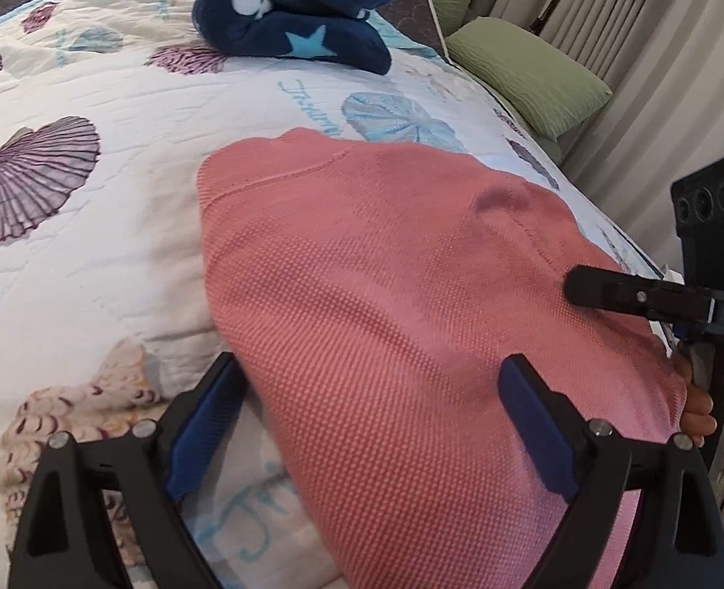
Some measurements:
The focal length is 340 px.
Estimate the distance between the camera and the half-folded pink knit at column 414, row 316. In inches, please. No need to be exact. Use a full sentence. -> The camera is 4 in from the half-folded pink knit at column 414, row 316.
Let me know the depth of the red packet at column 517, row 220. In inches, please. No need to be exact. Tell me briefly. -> I don't see any red packet in this image.
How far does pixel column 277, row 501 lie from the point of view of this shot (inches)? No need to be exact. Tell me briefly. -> Roughly 3 in from the viewpoint.
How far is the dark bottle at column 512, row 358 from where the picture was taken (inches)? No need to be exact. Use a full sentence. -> I can't tell, because I don't see any dark bottle.
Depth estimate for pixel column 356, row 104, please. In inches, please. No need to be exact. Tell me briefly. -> Roughly 9 in from the viewpoint.
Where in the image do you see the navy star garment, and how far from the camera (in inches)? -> column 299, row 11, 9 in
